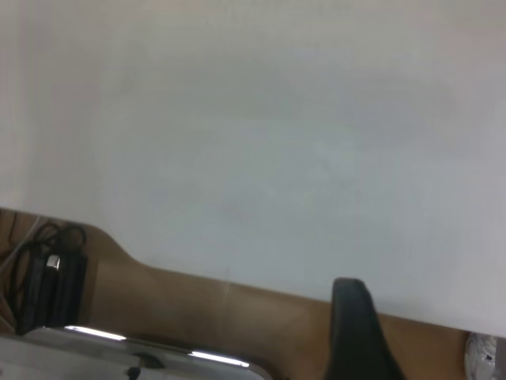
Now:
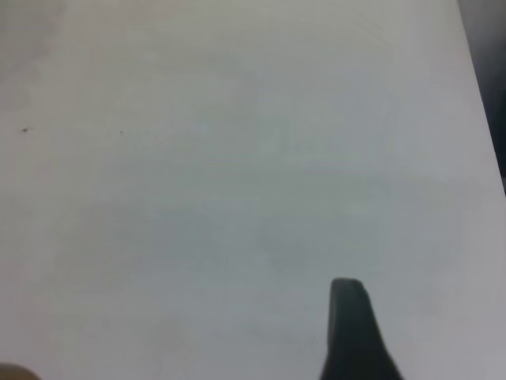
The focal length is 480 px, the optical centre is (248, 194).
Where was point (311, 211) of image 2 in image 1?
[414, 92]
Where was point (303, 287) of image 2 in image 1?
[392, 181]
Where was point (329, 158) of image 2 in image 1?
[446, 23]
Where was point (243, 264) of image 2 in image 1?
[327, 148]
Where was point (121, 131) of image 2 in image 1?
out of view
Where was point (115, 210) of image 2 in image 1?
[189, 74]
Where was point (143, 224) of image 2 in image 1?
[219, 93]
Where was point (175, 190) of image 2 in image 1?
[256, 54]
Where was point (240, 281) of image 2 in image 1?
[322, 167]
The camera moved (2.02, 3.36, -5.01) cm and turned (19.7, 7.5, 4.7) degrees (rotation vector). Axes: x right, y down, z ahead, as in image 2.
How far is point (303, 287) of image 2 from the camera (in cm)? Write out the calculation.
Same point in image 1: (392, 181)
Lens distortion: small
Corrected for the turn = (392, 181) rotated by (-19.7, -7.5, -4.7) degrees = (336, 339)
Disparity in y = 339 - 287 = 52 px
Pixels from centre = 339 - 194 = 145 px
Depth = (focal length * move down - pixels from centre * move ahead) / disparity = (480 * 3.36 - 145 * (-5.01)) / 52 = (1612.8 - (-726.45)) / 52 = 2339.25 / 52 = 45.0 cm
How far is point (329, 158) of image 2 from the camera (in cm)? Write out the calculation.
Same point in image 1: (446, 23)
Lens distortion: small
Corrected for the turn = (446, 23) rotated by (-19.7, -7.5, -4.7) degrees = (359, 187)
Disparity in x = 359 - 329 = 30 px
Pixels from centre = 359 - 248 = 111 px
Depth = (focal length * move right - pixels from centre * move ahead) / disparity = (480 * 2.02 - 111 * (-5.01)) / 30 = (969.6 - (-556.11)) / 30 = 1525.71 / 30 = 50.9 cm
